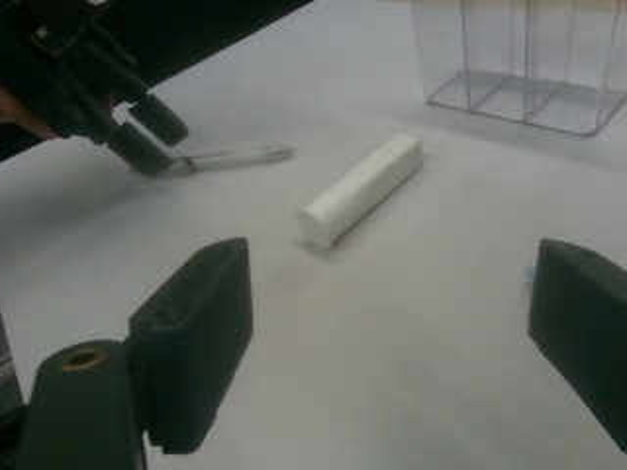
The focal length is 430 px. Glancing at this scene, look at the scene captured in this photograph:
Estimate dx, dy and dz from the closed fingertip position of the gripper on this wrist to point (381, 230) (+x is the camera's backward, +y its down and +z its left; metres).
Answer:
(-0.127, -0.009, -0.019)

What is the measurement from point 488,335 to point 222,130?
300mm

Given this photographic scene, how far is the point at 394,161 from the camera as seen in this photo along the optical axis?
24.8cm

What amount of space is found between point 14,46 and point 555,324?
30.7 centimetres

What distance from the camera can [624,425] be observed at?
67 millimetres

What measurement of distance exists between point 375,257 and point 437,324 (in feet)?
0.174

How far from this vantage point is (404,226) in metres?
0.234

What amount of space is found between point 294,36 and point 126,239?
0.346 metres

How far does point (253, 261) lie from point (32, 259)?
0.179 m

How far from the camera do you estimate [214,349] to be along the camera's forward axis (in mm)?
77

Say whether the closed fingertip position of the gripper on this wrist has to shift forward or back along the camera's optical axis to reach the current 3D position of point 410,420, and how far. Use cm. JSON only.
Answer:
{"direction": "forward", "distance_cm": 4.8}

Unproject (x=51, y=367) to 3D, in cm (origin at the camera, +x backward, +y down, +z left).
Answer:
(-6.5, 1.9, 3.7)

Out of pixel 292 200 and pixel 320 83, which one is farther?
pixel 320 83

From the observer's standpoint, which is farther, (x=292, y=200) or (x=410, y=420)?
(x=292, y=200)

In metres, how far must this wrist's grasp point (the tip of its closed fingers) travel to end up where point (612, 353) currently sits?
0.055

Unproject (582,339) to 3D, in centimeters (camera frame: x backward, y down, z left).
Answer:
(-7.7, 2.0, -5.2)

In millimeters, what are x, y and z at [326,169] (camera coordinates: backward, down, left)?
(-297, -46, -9)

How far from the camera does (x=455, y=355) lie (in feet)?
0.563

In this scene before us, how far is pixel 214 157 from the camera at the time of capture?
34.2 centimetres

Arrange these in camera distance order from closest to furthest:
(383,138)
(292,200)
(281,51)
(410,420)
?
(410,420), (292,200), (383,138), (281,51)

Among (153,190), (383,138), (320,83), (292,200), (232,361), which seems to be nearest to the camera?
(232,361)

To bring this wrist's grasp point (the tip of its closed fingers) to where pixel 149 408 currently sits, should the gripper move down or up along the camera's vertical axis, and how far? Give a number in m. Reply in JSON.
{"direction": "down", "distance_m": 0.021}

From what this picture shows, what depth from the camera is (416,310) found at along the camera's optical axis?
193mm

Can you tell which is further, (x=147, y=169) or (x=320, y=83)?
(x=320, y=83)

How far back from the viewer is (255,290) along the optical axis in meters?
0.233

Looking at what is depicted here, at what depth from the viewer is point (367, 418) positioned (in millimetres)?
165

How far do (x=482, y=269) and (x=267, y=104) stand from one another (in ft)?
0.908
